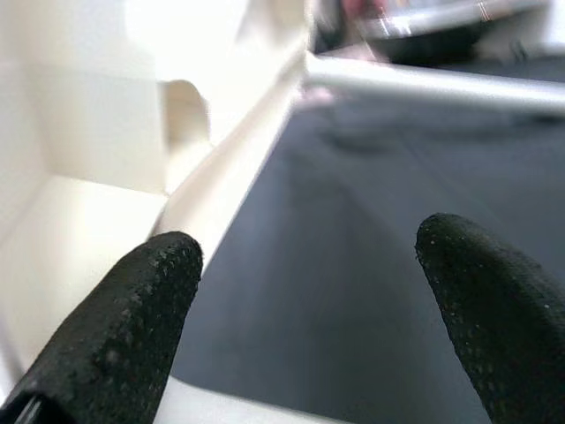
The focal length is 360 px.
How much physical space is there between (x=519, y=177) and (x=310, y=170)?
0.241 meters

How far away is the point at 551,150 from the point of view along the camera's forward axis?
40.6 cm

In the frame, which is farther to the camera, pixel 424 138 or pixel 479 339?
pixel 424 138

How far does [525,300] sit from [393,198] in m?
0.337

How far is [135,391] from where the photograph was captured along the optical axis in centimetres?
6.5

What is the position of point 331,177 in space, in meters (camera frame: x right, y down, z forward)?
(0.059, -0.040, 0.465)

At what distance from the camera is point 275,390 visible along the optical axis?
0.752 feet

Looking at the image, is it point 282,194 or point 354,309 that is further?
point 282,194

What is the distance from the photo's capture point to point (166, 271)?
7.7 centimetres

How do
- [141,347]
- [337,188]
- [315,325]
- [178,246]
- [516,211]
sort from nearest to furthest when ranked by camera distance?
[141,347] < [178,246] < [315,325] < [516,211] < [337,188]

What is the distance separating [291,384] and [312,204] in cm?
22.1

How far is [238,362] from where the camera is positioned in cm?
25.4

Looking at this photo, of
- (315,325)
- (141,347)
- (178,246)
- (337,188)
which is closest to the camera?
(141,347)

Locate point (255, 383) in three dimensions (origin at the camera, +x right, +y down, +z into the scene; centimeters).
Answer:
(-2.0, 11.6, 23.7)

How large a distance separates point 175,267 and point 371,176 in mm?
389

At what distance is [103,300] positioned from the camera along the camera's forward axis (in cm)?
6.4

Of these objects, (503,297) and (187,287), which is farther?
(187,287)

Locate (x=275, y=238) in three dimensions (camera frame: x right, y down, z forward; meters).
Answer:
(-0.010, 0.032, 0.374)

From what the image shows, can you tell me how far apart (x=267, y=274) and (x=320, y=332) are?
0.085 metres

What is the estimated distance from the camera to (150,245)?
0.274 feet

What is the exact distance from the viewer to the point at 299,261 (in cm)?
33.4

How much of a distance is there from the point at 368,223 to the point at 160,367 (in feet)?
1.006

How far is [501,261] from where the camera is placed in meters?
0.071
